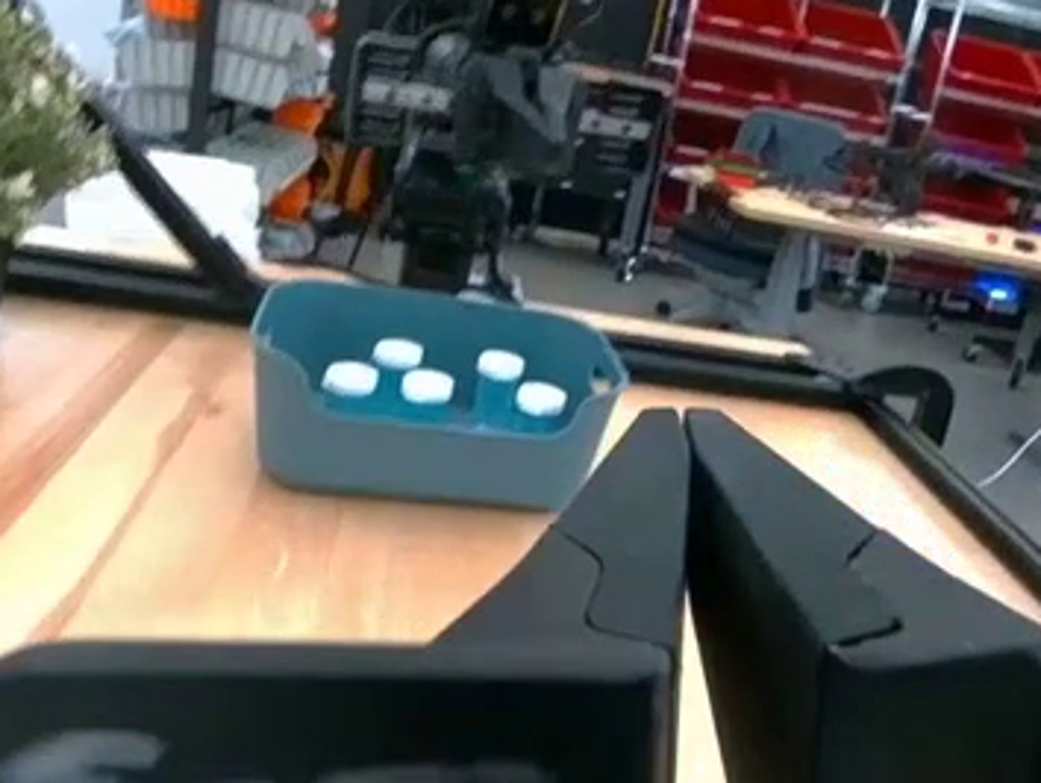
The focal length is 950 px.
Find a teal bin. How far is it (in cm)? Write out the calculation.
Position in the image: (333, 451)
Endpoints: (257, 380), (609, 412)
Size in the image = sqrt((609 - 257)**2 + (412 - 380)**2) = 353 px
Actual size ~ 18.3 cm
Depth = focal length * actual size / size in the image = 950 * 18.3 / 353 = 49.2 cm
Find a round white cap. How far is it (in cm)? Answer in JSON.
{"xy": [424, 384], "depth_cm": 51.3}
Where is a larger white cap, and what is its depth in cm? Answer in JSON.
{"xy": [536, 398], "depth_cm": 52.7}
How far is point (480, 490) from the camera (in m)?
0.511
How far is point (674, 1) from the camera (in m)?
4.683
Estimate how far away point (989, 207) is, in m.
4.397
